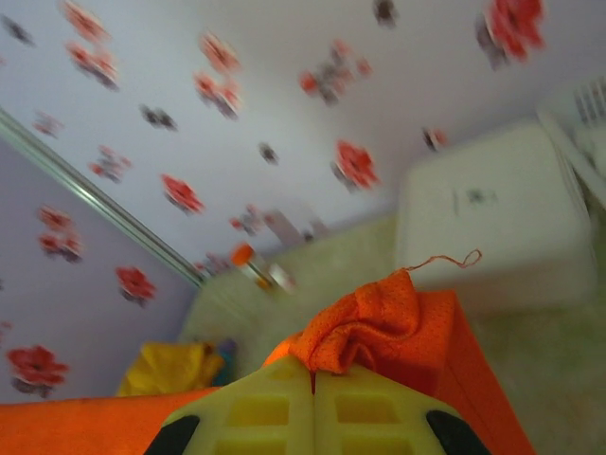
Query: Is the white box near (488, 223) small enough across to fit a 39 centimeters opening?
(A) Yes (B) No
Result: (A) Yes
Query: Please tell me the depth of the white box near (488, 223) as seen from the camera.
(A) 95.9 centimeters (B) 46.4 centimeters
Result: (B) 46.4 centimeters
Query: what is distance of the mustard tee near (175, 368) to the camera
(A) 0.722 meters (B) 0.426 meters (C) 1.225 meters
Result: (A) 0.722 meters
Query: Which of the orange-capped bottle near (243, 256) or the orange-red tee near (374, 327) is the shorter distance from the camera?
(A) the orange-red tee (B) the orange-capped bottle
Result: (A) the orange-red tee
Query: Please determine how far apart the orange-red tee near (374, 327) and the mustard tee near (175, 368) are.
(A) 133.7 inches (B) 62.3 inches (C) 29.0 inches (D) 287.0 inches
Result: (C) 29.0 inches
